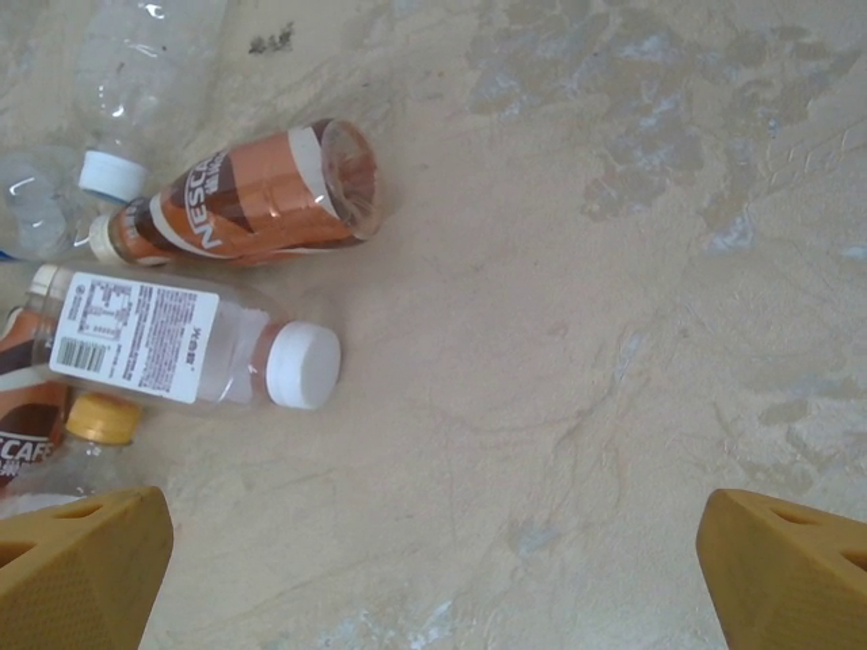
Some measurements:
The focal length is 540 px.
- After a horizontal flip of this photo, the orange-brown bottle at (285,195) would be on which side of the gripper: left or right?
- right
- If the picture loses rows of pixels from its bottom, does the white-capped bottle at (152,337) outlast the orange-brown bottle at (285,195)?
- no
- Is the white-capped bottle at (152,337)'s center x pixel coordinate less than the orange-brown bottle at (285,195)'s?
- yes
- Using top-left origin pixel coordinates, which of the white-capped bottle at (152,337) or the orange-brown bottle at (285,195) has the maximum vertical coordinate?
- the white-capped bottle
